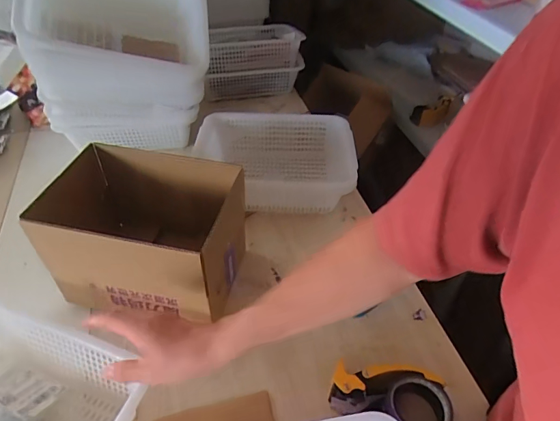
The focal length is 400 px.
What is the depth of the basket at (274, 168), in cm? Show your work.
Endpoints: (192, 153), (356, 158)
Actual span ≈ 38.3 cm
Span in the image = √((356 − 192)² + (158 − 153)²) = 164 px
Distance from the camera = focal length × actual span / span in the image = 400 × 38.3 / 164 = 93.4 cm
